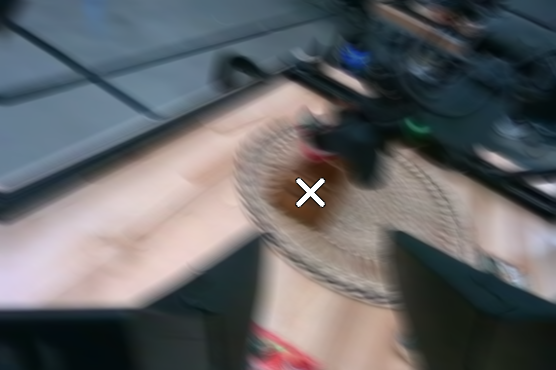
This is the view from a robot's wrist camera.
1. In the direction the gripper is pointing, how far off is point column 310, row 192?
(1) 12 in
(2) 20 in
1
